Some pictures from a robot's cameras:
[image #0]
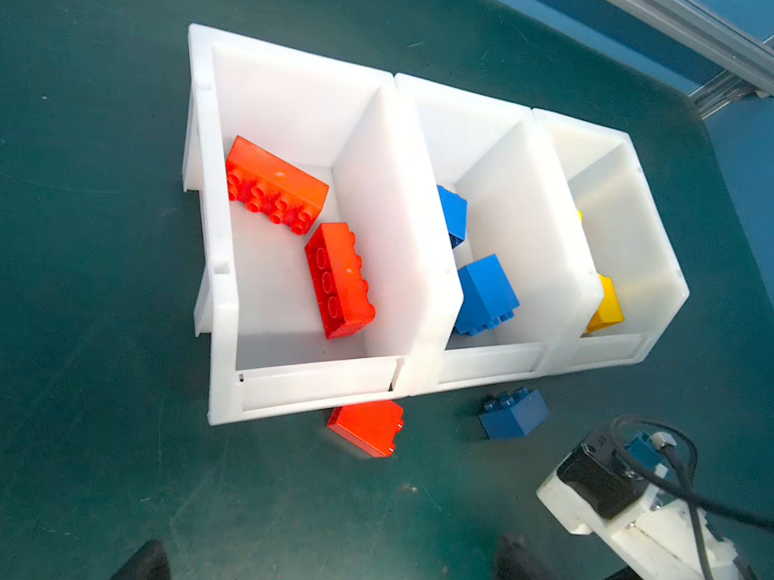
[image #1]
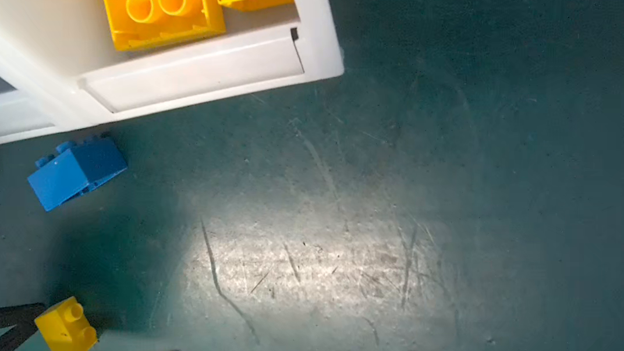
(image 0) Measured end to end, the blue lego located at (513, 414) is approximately 1.7 inches.
